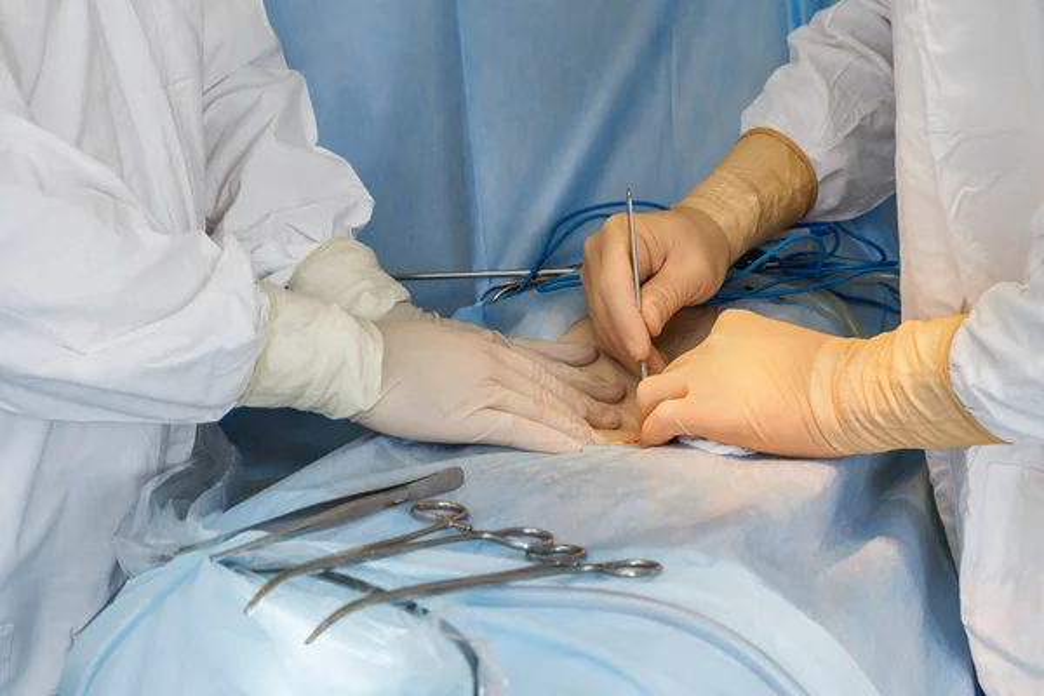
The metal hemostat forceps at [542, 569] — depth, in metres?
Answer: 0.986 metres
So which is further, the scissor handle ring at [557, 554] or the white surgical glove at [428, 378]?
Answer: the white surgical glove
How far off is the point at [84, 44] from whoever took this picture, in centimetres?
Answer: 118.4 centimetres
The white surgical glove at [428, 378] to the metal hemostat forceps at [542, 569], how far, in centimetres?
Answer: 30.3 centimetres
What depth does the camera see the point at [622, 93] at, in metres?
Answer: 1.541 metres
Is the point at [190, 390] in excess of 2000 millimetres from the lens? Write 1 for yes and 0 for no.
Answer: 0
